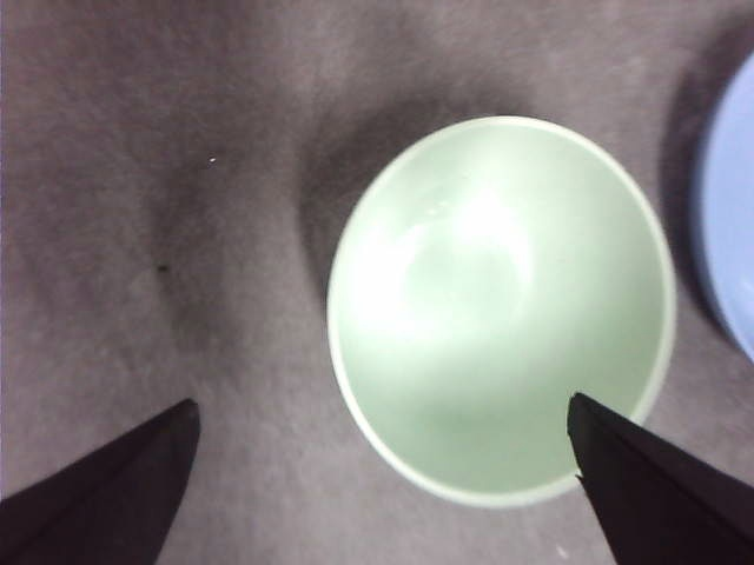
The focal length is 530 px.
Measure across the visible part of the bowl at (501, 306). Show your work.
Physical size ≈ 13.8 cm
Edge pixels: (365, 435), (634, 180)
Size in the image = √((634 − 365)² + (435 − 180)²) = 371 px
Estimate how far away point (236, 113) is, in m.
0.215
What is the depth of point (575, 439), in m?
0.118
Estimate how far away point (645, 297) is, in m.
0.217
